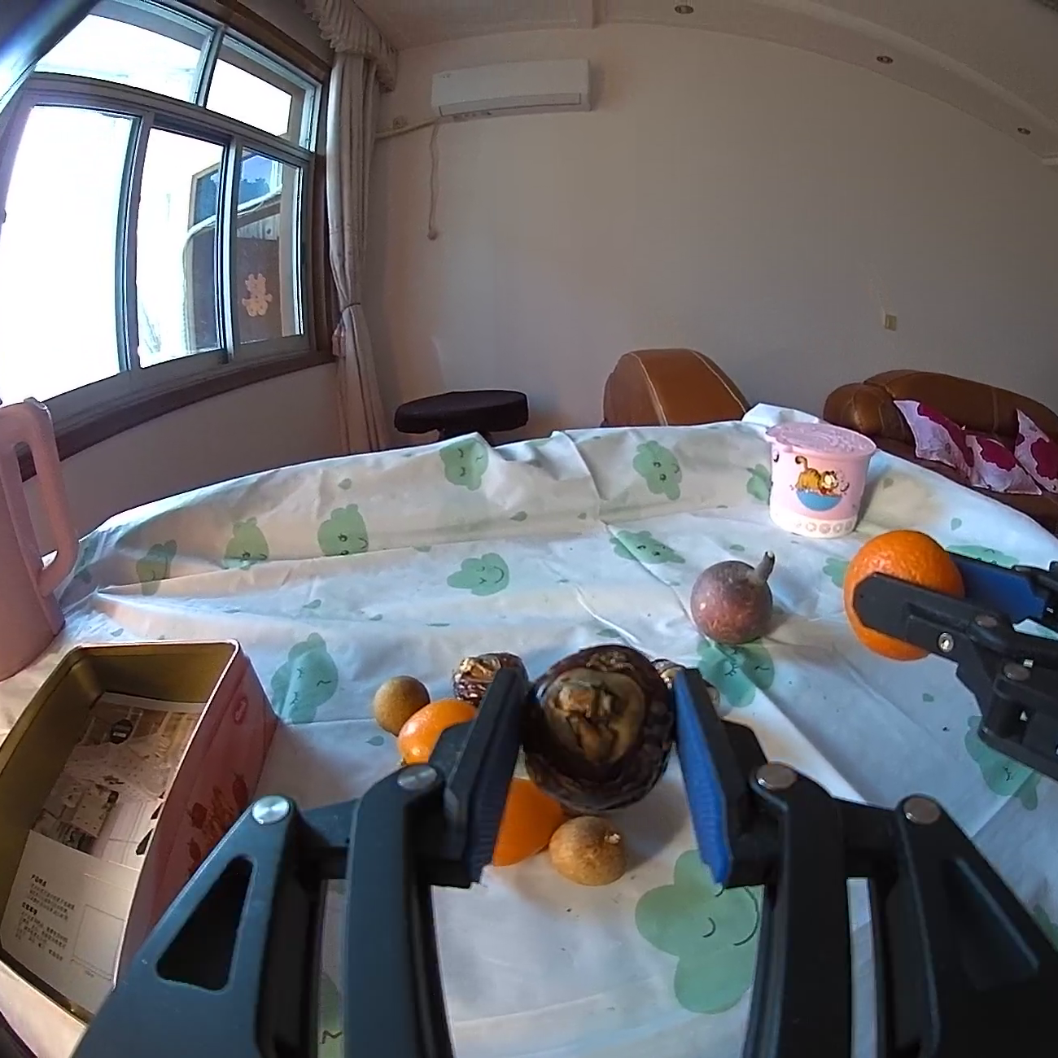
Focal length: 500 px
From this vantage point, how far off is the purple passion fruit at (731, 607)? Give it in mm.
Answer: Close to 257 mm.
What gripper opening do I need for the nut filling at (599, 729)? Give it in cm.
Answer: 2.1 cm
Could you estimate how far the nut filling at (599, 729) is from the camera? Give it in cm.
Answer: Somewhere near 10.2 cm.
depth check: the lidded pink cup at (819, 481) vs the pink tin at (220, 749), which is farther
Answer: Probably the lidded pink cup.
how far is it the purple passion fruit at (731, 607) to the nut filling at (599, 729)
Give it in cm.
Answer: About 17.0 cm, straight-line.
